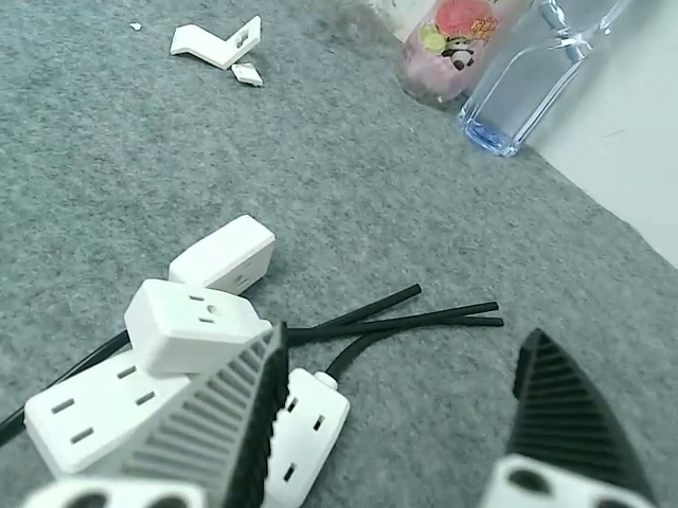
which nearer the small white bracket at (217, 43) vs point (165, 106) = point (165, 106)
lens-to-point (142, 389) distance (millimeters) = 145
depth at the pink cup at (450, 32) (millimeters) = 315
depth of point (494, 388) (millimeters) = 216
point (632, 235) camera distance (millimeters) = 338
